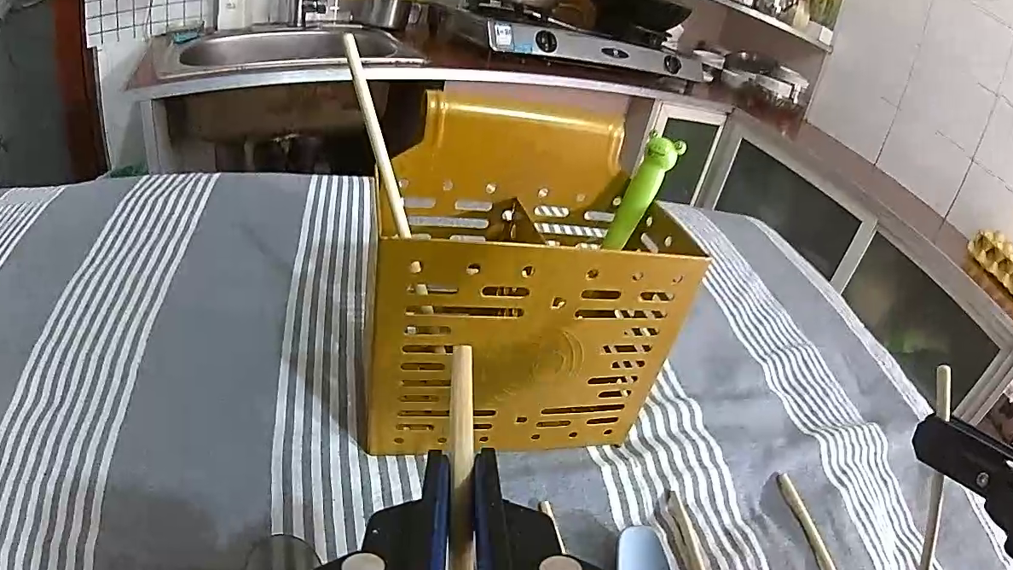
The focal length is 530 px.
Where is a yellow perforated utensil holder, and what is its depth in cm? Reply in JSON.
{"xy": [570, 328], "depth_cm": 23.3}
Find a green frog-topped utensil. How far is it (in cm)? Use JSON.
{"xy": [661, 154], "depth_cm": 25.4}
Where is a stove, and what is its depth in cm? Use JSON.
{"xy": [494, 27], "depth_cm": 96.7}
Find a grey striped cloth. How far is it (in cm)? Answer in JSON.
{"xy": [59, 424], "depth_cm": 23.4}
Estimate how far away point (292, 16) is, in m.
1.12
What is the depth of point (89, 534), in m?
0.20
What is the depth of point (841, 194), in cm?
104.3
